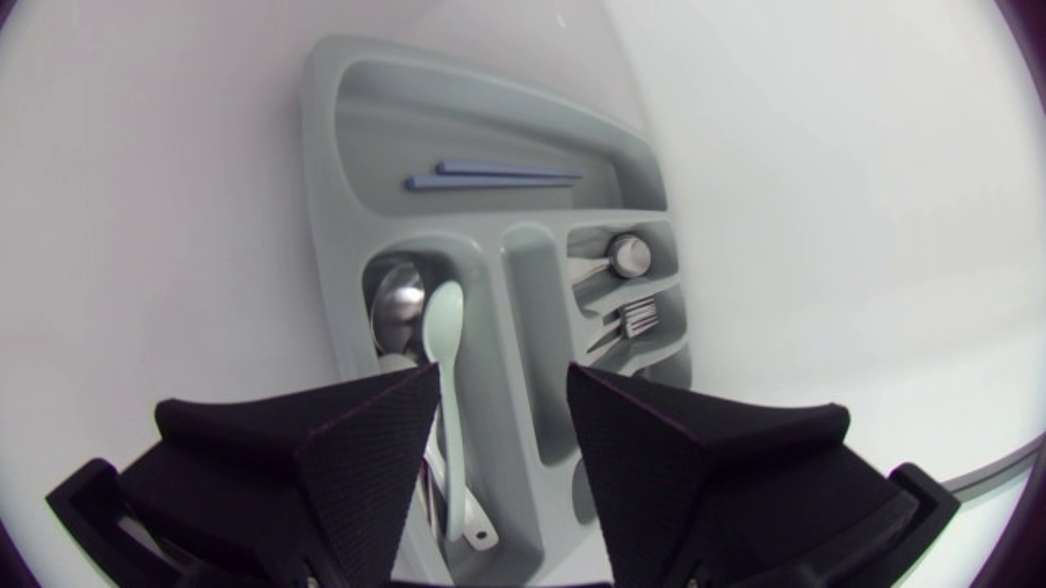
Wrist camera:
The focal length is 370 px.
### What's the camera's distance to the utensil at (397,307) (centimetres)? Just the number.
14.9

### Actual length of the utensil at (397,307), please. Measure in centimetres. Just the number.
3.8

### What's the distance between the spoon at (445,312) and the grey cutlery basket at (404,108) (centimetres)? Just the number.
10.8

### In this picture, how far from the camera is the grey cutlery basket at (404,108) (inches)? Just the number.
6.9

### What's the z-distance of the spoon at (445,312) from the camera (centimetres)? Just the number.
15.8

